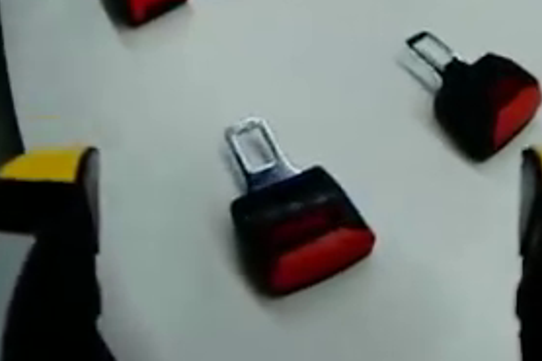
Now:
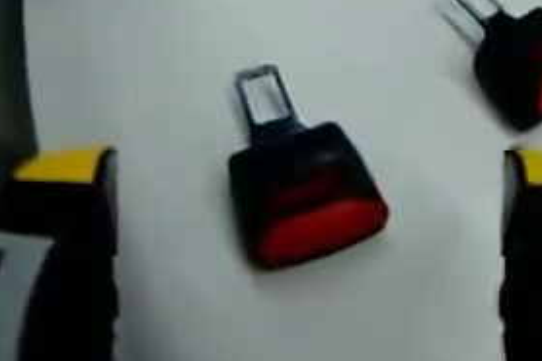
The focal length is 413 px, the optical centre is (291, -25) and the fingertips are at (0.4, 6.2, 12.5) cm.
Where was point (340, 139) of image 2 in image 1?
[326, 180]
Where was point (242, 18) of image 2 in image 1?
[221, 78]
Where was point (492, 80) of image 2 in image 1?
[450, 120]
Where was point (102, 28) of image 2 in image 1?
[90, 90]
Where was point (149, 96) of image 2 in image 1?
[145, 153]
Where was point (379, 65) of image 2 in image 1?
[351, 114]
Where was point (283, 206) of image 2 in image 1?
[284, 241]
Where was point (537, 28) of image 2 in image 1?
[488, 71]
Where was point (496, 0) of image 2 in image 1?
[450, 50]
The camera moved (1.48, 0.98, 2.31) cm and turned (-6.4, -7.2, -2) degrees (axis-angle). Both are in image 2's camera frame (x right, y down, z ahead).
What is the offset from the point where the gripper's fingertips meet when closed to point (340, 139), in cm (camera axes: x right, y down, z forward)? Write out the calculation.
Same point in image 1: (326, 180)
Lens distortion: large, but it has little effect on this depth
With the camera's turn undone = (326, 180) rotated by (6.4, 7.2, 2) degrees = (370, 130)
Shift in x = 370 - 340 = 30 px
Pixels from centre = 370 - 291 = 79 px
Depth = (focal length * move right - pixels from centre * move ahead) / shift = (413 * 1.48 - 79 * 2.31) / 30 = (611.24 - 182.49) / 30 = 428.75 / 30 = 14.3 cm
Right of the camera ≈ 1.8 cm
Down from the camera ≈ 6.0 cm
From the fingertips = (right, down, depth) - fingertips = (1.8, 6.0, 14.3) - (0.4, 6.2, 12.5) = (1.4, -0.2, 1.8) cm
Between the fingers? no
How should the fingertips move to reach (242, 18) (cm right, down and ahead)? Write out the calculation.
Same point in image 1: (221, 78)
Lens distortion: too large to triangulate
Depth by eye ≈ 22.1 cm
Right of the camera = (x - centre x) * depth / focal length = (242 - 291) * 22.1 / 413 = -2.6 cm
Down from the camera = (y - centre y) * depth / focal length = (18 - (-25)) * 22.1 / 413 = 2.3 cm
From the fingertips = (right, down, depth) - fingertips = (-2.6, 2.3, 22.1) - (0.4, 6.2, 12.5) = (-3.0, -3.9, 9.6) cm
Between the fingers? no
